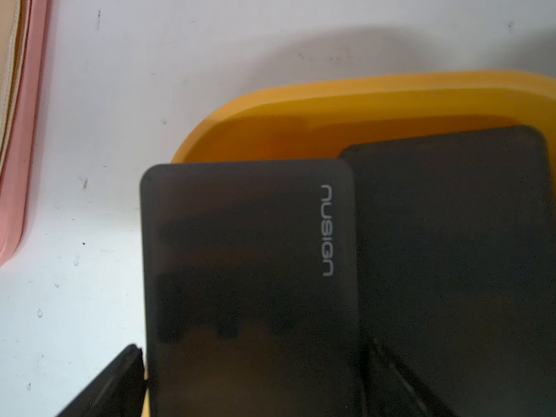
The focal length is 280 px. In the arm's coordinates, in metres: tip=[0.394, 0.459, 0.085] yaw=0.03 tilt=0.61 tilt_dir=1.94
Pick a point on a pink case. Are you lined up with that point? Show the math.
Pink case: pixel (11, 203)
Spot straight below the gripper: (253, 358)
Offset right in the picture ≈ -0.188 m
Offset up in the picture ≈ 0.058 m
Picture right, in the arm's axes = (cos(yaw), sin(yaw)) = (cos(0.03), sin(0.03)) = (1.000, 0.030)
Picture up, in the arm's axes = (-sin(yaw), cos(yaw)) = (-0.030, 1.000)
Move = offset right × picture right + offset up × picture up = -0.188 × (1.000, 0.030) + 0.058 × (-0.030, 1.000) = (-0.190, 0.052) m
Target = tip + move = (0.394, 0.459) + (-0.190, 0.052) = (0.204, 0.511) m
Distance to move = √((-0.190)² + 0.052²) = 0.197 m
Lined up (within 0.02 m)? 0.197 ≥ 0.02, so no
